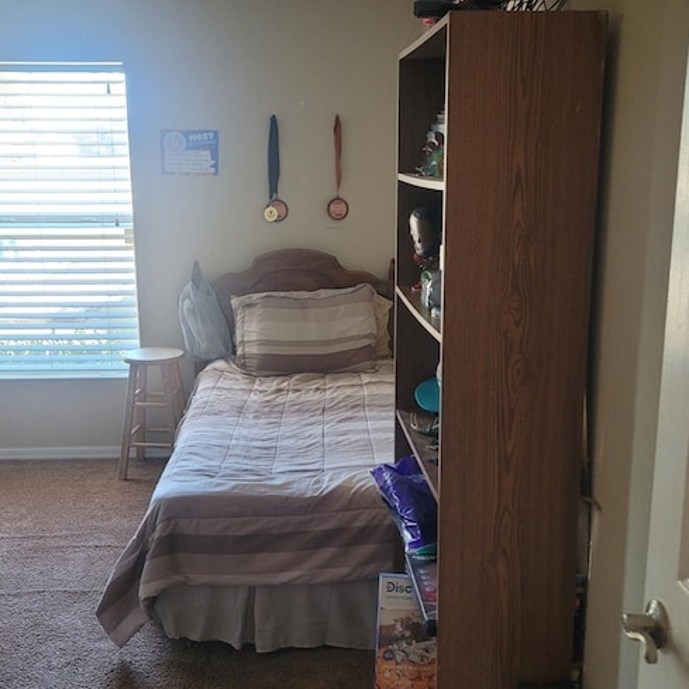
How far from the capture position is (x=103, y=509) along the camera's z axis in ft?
12.6

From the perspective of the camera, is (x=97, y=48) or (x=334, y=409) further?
(x=97, y=48)

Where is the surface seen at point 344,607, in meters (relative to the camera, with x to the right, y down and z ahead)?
(0.00, 0.84, 2.73)

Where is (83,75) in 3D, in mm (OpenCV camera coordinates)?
(-1270, -1311, 4176)

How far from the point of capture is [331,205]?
4330 millimetres

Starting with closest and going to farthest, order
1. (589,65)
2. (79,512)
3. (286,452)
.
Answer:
(589,65)
(286,452)
(79,512)

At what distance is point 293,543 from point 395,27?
8.76ft

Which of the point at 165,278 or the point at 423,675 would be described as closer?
the point at 423,675

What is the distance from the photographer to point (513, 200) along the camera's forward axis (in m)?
1.69

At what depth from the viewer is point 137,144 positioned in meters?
4.25

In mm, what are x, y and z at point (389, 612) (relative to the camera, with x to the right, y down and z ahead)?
(122, 722, 2295)

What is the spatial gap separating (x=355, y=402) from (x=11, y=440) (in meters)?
2.03

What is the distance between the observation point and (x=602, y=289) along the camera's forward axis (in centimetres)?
173

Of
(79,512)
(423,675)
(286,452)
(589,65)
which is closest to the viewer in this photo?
(589,65)

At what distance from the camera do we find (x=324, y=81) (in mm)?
4229

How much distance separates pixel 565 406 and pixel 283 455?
55.9 inches

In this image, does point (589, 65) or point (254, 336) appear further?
point (254, 336)

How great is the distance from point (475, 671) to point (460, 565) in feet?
0.84

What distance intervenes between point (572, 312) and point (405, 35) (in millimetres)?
2839

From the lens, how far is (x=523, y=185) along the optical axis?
1.69m

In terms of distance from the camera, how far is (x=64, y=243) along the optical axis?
436cm

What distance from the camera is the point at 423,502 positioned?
7.60ft

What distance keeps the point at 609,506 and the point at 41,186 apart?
347cm
